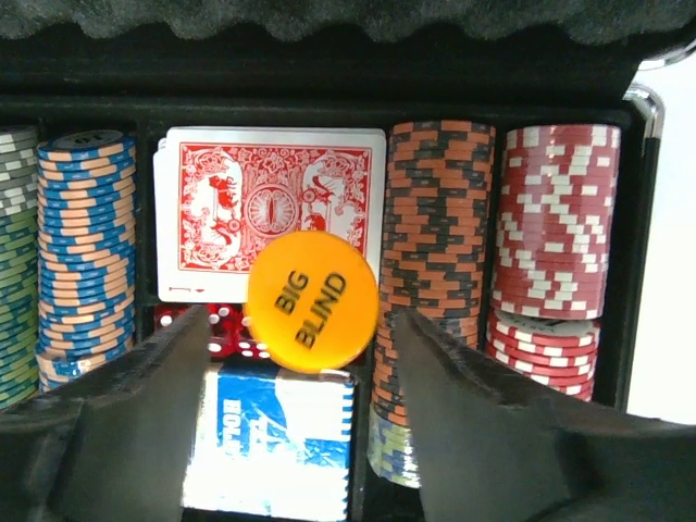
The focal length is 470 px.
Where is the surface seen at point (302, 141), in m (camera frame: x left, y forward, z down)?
(0.018, 0.179, -0.046)

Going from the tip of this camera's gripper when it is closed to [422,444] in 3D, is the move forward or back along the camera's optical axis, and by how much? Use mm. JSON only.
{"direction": "back", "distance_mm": 30}

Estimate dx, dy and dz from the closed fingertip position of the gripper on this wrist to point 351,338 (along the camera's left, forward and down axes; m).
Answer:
(-0.016, 0.035, 0.013)

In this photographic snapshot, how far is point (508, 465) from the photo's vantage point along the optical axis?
7.1 centimetres

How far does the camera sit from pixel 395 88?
16.6 centimetres

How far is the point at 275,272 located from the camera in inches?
7.16

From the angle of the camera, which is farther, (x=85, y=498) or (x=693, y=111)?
(x=693, y=111)

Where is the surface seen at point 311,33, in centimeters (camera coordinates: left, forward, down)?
(1.3, 16.0, -7.8)

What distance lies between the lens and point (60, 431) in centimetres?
5.5

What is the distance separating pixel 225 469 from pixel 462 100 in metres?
0.176

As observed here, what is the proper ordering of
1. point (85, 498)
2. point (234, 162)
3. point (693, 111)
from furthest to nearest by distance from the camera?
point (693, 111) > point (234, 162) > point (85, 498)

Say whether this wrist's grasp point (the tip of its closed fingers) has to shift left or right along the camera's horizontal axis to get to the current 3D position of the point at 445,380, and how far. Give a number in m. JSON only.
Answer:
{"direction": "right", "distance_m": 0.035}

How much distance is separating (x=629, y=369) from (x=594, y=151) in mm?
82

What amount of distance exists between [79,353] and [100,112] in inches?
3.75

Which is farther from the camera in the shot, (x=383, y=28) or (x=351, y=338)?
(x=351, y=338)

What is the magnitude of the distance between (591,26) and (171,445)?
17.3 centimetres

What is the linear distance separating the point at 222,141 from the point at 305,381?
102mm

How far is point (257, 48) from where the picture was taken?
164mm

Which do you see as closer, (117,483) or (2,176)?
(117,483)

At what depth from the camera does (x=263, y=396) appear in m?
0.194

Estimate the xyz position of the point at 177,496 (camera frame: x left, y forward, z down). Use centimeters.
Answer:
(4.1, 10.9, 5.7)

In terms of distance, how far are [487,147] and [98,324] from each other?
163 millimetres

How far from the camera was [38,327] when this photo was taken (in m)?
0.193

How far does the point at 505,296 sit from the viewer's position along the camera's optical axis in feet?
0.585

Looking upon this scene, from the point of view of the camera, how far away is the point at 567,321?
0.173 meters

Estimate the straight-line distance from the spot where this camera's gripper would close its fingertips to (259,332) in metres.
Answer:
0.043

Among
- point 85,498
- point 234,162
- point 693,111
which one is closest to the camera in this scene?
point 85,498
